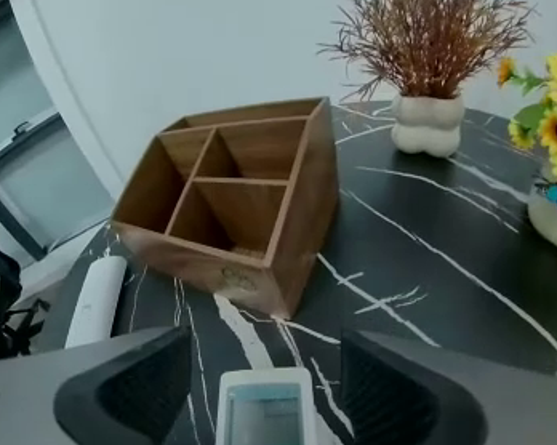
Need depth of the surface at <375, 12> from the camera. about 229 mm
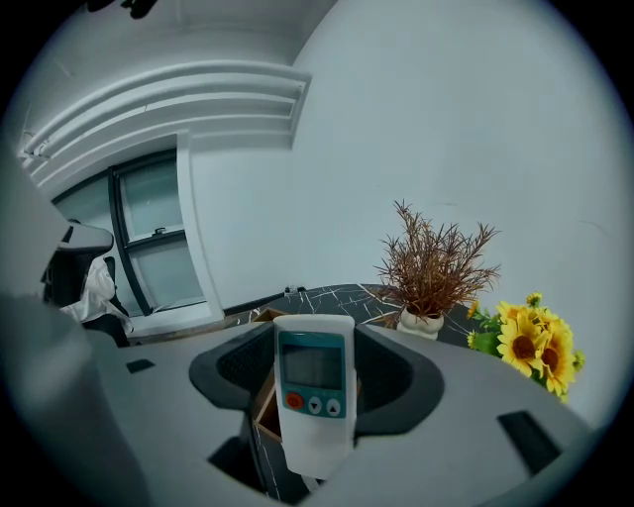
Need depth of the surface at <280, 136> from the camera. about 1193 mm
